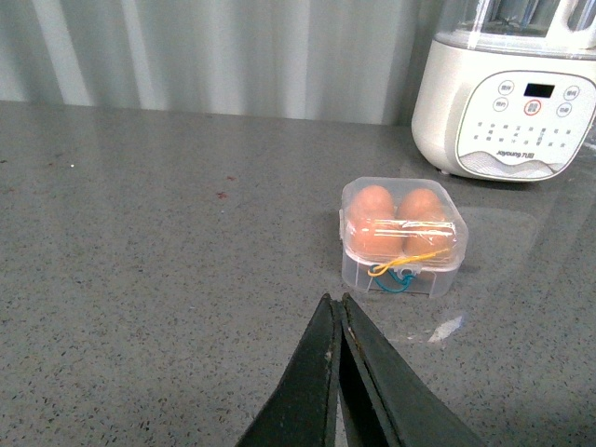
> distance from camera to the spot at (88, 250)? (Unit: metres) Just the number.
0.343
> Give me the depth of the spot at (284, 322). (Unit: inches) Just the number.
11.1
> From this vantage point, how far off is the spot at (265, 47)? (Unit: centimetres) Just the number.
67.6
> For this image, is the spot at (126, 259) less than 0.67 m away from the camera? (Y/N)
Y
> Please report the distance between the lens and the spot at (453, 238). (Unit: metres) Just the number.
0.290
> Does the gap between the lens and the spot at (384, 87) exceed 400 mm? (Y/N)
Y
